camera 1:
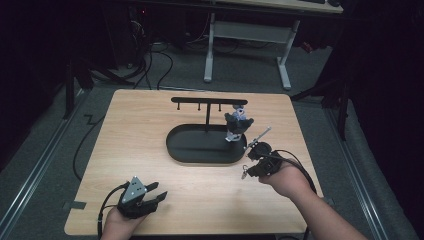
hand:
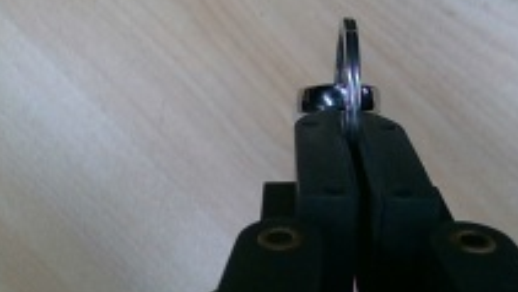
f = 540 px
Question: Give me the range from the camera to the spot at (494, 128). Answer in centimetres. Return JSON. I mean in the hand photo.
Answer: {"estimate_cm": 20}

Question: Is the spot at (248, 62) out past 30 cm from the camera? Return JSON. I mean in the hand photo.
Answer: {"estimate": false}

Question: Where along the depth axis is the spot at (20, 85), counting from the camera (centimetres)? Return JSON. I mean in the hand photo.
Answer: {"estimate_cm": 22}

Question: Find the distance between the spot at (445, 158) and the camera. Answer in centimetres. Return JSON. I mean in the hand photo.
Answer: {"estimate_cm": 20}

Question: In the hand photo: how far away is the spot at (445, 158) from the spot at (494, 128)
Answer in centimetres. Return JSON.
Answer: {"estimate_cm": 2}

